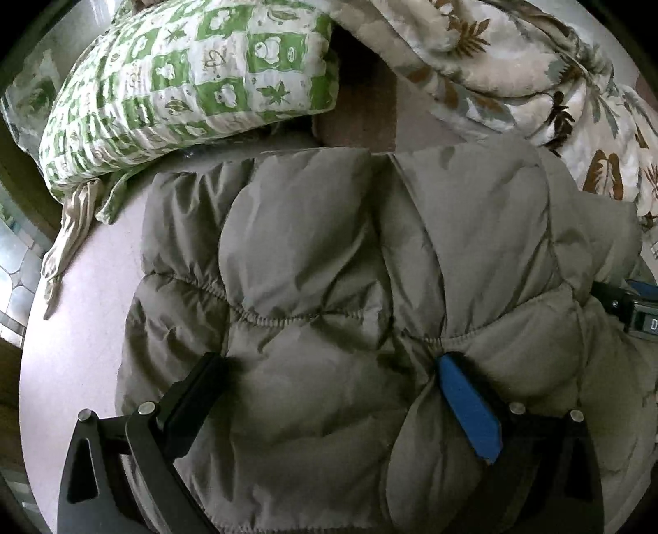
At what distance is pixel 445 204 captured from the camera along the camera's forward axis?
99mm

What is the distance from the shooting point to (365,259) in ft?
0.35

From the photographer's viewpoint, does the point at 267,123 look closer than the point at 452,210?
No

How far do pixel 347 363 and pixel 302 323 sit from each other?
27 millimetres

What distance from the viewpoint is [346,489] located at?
75mm

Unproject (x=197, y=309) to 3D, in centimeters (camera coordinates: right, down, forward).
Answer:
(-6.5, 1.4, 11.4)

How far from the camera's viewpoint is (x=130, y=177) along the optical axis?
268mm

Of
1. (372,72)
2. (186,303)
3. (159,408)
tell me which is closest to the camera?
(159,408)

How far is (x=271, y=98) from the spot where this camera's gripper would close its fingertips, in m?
0.19

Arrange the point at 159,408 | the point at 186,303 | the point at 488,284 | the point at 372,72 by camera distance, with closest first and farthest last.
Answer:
the point at 159,408 → the point at 488,284 → the point at 186,303 → the point at 372,72

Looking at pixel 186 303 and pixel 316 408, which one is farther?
pixel 186 303

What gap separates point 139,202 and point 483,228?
368mm

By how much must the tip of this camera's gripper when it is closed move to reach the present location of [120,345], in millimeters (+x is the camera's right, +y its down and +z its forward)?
(-201, 27, 48)

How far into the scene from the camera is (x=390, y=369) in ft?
0.32

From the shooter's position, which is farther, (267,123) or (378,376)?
(267,123)

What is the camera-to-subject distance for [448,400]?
8.7 cm

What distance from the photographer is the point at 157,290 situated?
11.5cm

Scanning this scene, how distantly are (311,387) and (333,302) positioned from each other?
0.119 ft

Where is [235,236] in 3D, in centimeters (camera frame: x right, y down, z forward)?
(-4.2, -2.0, 10.8)

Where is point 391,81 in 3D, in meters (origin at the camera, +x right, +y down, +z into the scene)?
(0.068, -0.215, 0.202)

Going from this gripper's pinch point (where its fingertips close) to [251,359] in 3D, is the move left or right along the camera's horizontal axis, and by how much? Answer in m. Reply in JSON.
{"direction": "left", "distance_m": 0.034}

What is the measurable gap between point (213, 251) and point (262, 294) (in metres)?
0.04

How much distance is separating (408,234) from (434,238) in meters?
0.01

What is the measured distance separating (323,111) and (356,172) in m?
0.14

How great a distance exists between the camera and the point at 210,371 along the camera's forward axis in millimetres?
91

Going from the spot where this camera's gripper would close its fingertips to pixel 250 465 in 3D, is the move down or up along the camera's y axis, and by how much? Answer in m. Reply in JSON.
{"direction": "down", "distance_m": 0.042}

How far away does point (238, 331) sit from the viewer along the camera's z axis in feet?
0.38
